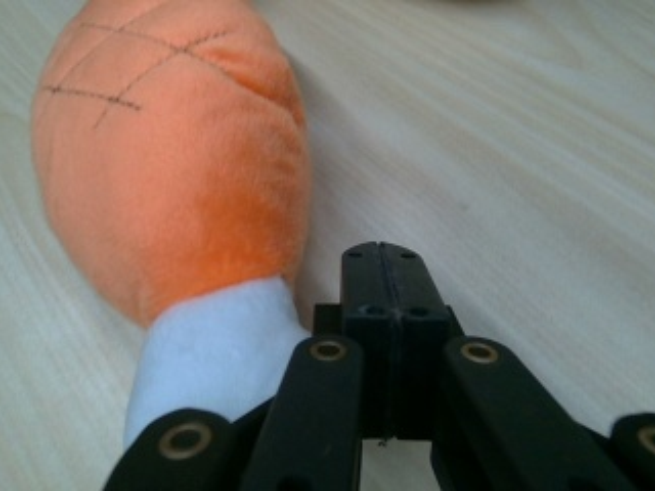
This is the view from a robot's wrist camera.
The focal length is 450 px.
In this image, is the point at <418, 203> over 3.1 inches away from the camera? Yes.
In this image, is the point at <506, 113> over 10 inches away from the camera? No.
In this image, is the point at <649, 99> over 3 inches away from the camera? Yes.
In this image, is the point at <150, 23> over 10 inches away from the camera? No.
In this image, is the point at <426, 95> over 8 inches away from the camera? No.
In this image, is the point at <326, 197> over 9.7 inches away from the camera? No.
